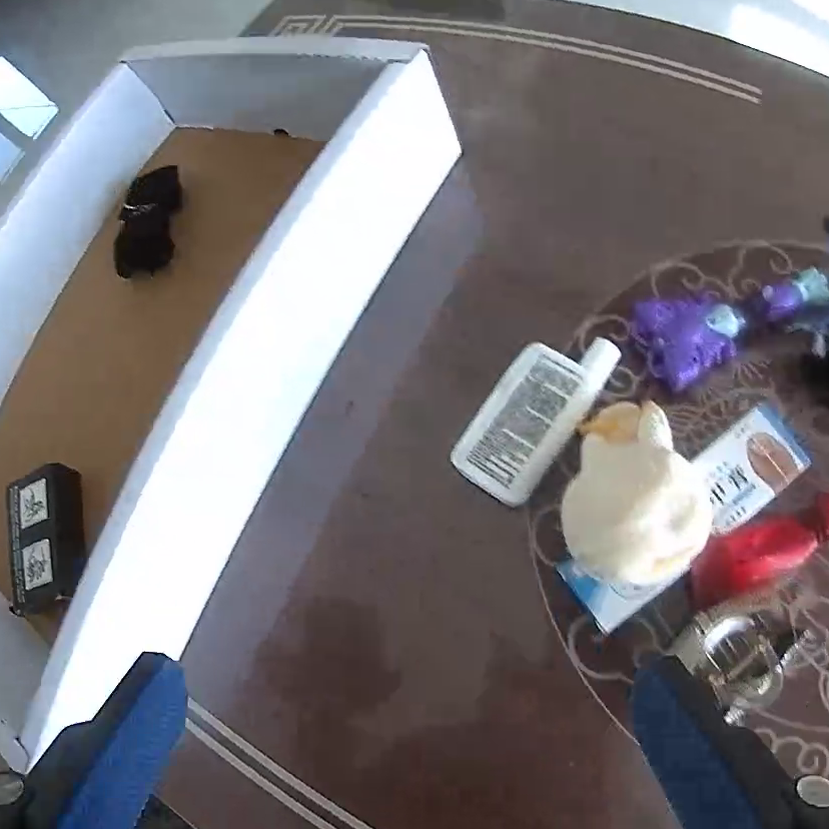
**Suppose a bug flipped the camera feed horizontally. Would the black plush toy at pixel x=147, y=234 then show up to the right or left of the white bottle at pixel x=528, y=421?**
Right.

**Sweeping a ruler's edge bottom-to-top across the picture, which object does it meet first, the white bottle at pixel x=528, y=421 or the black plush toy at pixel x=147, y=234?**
The white bottle.

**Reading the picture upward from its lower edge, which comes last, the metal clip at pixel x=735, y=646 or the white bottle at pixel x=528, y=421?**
The white bottle.

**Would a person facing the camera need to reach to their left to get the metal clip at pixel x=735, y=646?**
Yes.

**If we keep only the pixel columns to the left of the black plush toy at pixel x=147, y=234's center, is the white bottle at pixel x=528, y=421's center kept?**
No.

